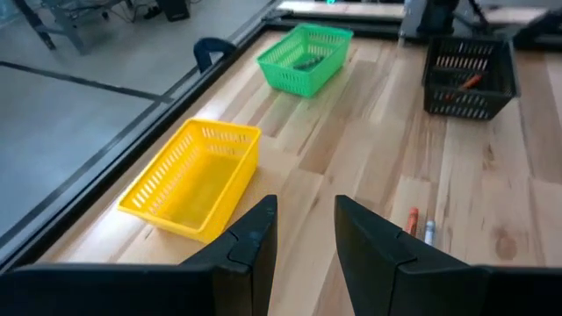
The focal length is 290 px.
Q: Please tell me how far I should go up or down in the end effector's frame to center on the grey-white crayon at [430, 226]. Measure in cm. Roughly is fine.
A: Move 11 centimetres down.
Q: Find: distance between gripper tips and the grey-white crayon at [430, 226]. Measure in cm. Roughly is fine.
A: Around 24 centimetres to the grey-white crayon at [430, 226].
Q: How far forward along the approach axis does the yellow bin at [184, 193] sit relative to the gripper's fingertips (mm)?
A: I'd say 237 millimetres.
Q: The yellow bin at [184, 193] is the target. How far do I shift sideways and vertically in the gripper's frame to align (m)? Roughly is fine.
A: Go 0.14 metres to the left and 0.11 metres down.
